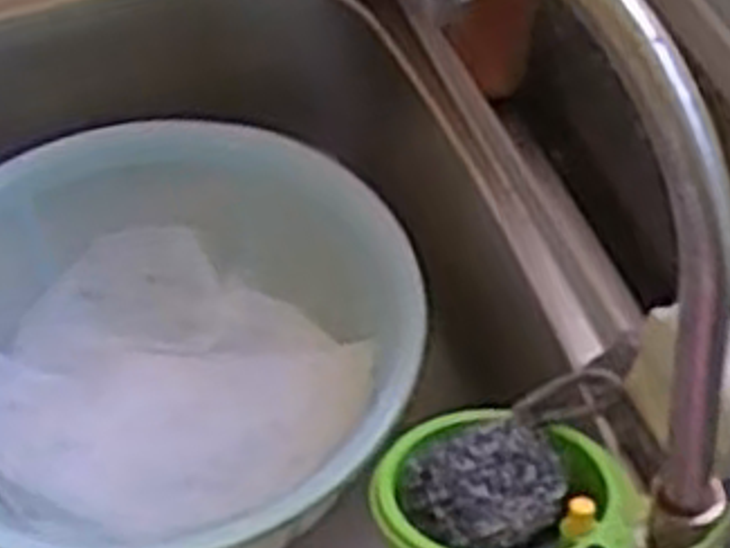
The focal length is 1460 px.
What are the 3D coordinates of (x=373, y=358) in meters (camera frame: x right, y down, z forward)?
(0.005, 0.050, 0.862)

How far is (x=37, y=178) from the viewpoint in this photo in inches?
35.43

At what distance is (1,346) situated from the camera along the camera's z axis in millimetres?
887

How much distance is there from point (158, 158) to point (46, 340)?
0.436 feet

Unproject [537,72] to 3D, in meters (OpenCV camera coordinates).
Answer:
(0.090, -0.104, 0.762)

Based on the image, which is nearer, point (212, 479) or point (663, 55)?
point (663, 55)

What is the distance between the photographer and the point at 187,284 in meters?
0.947

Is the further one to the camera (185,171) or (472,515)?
(185,171)

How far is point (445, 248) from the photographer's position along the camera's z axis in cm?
109.5

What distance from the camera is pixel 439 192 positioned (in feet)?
3.435

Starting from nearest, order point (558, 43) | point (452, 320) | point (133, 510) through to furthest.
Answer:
1. point (558, 43)
2. point (133, 510)
3. point (452, 320)

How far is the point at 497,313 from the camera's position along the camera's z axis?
1.139 metres

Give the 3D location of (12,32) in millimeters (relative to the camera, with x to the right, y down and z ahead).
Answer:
(-223, -153, 927)

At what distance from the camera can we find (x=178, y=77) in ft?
3.208

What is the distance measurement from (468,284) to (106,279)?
1.012 feet

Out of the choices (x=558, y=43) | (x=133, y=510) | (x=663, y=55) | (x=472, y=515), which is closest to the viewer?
(x=663, y=55)

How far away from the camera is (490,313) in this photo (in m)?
1.139

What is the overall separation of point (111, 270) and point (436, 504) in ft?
1.256

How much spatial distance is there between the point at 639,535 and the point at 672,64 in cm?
23.7

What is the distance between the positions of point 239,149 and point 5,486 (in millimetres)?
251

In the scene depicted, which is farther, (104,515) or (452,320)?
(452,320)

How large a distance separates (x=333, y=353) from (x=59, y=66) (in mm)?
275

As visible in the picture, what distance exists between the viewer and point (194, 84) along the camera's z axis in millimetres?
985
